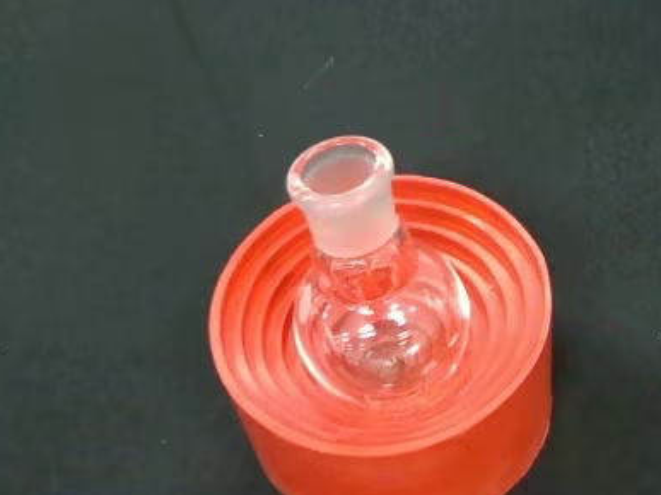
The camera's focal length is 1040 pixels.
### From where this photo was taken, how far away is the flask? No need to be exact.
279 millimeters

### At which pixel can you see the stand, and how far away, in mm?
(393, 396), 285 millimeters

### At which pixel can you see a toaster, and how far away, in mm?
No toaster in view, so I can't say.

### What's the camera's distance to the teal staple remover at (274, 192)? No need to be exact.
I can't answer that: there isn't a teal staple remover in the photo.

